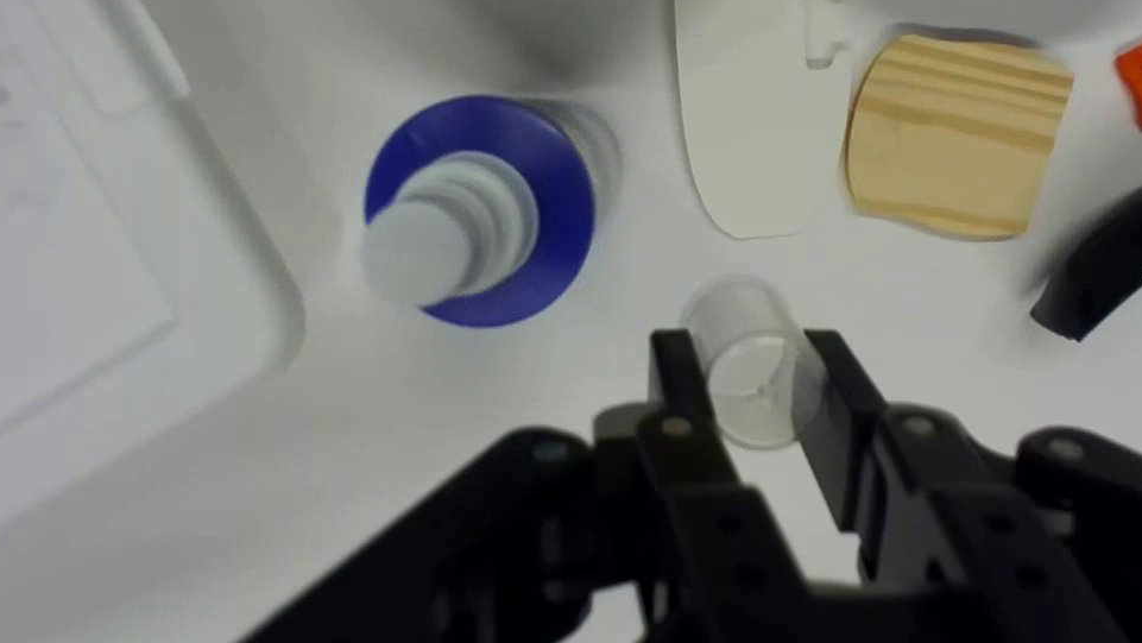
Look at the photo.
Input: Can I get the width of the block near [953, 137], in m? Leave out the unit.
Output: 0.071
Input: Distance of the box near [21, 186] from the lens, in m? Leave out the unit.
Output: 0.216
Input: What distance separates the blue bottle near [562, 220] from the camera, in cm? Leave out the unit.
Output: 19.0
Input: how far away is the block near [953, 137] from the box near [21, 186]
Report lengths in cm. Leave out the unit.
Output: 28.5
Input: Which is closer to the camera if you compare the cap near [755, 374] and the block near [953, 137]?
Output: cap
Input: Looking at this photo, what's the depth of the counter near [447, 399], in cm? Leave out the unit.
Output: 34.8
